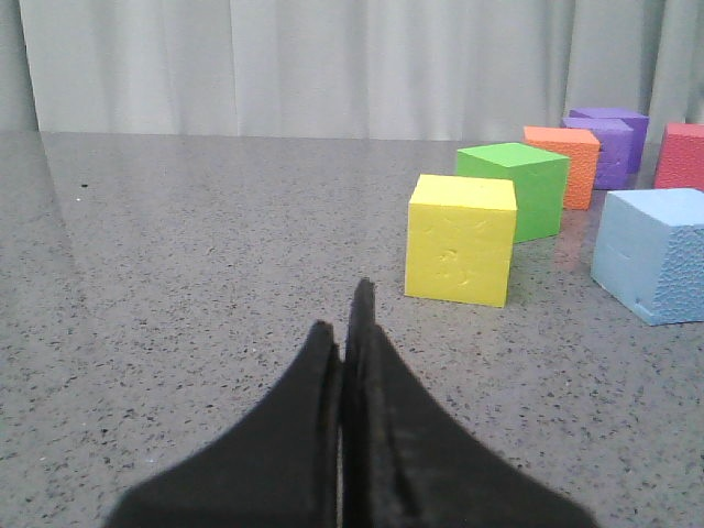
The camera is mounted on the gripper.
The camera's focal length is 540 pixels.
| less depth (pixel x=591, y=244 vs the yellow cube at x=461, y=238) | The yellow cube at x=461, y=238. |
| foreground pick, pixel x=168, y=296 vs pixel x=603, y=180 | Pixel x=168, y=296. |
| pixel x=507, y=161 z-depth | 393 millimetres. |
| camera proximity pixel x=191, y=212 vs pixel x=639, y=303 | Pixel x=639, y=303. |
